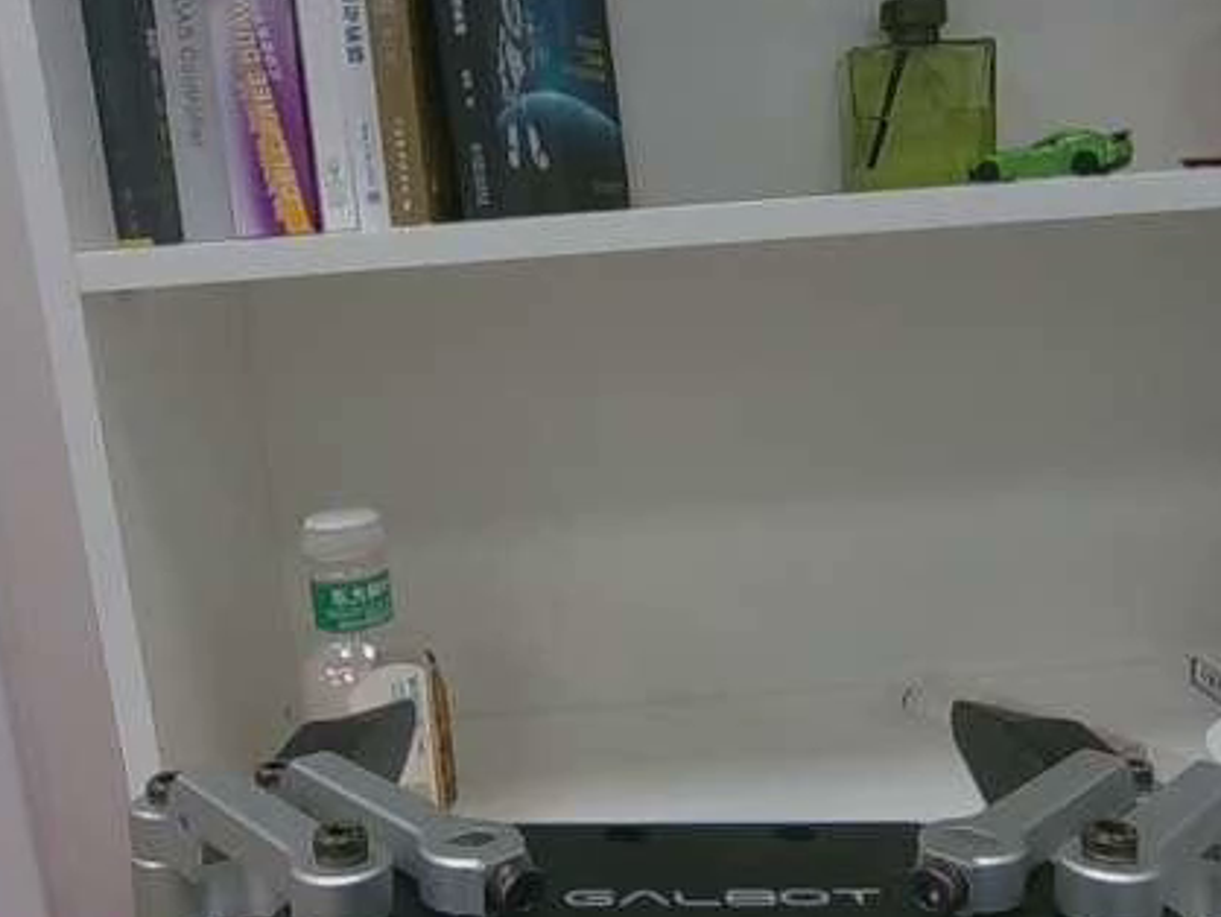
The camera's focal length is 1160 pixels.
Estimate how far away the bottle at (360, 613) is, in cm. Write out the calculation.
Physical size ≈ 3.9 cm
Endpoints: (314, 613), (392, 613)
Size in pixels = 392 - 314 = 78 px
Depth = focal length * physical size / size in pixels = 1160 * 3.9 / 78 = 58.0 cm
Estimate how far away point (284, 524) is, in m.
0.791
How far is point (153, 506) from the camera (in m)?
0.585
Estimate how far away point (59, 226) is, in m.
0.512
